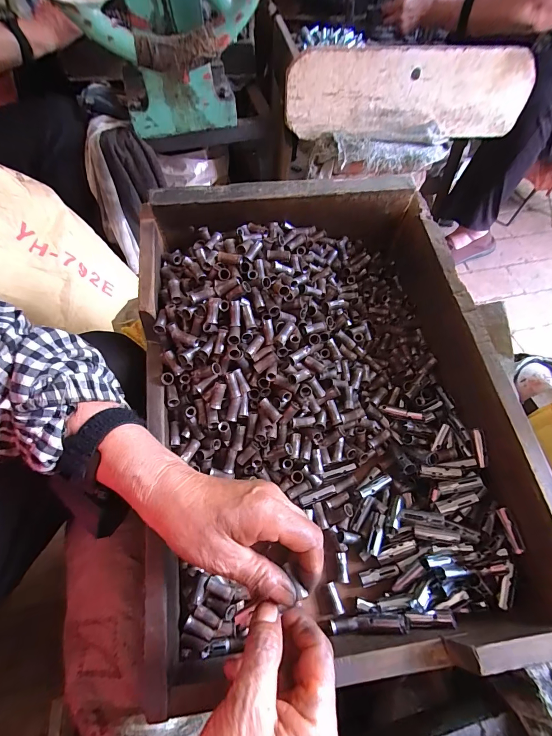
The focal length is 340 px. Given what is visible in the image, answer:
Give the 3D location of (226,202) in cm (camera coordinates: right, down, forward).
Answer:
(-5.5, -18.2, 37.8)

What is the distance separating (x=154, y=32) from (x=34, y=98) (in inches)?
11.99

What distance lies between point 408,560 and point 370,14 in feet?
4.327

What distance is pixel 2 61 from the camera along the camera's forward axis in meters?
0.615

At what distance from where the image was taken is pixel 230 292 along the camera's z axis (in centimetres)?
33.9

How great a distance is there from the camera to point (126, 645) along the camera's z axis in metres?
0.288

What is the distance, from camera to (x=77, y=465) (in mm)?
264

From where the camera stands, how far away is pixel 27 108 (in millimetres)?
697

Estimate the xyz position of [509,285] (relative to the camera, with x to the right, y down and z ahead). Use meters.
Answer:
(0.704, -0.248, 1.037)

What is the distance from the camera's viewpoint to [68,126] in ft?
2.367

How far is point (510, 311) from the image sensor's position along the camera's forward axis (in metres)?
0.989

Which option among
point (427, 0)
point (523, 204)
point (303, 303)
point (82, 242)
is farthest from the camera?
point (523, 204)

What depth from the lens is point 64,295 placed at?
0.576 meters

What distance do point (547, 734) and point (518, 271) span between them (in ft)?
3.746

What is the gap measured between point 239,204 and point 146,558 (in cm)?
35.6

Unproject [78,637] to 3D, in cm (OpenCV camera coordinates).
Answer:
(-17.6, 24.0, 30.6)

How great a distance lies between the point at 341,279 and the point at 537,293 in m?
0.926

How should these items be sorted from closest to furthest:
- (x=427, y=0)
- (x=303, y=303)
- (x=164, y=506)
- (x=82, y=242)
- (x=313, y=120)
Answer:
(x=164, y=506) → (x=303, y=303) → (x=82, y=242) → (x=313, y=120) → (x=427, y=0)

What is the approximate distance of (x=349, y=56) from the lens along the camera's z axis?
63.8 centimetres

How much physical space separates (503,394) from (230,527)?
0.876ft

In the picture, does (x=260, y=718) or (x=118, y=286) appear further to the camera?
(x=118, y=286)

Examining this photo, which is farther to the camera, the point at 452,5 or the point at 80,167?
the point at 452,5

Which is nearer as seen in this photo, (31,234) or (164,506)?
(164,506)
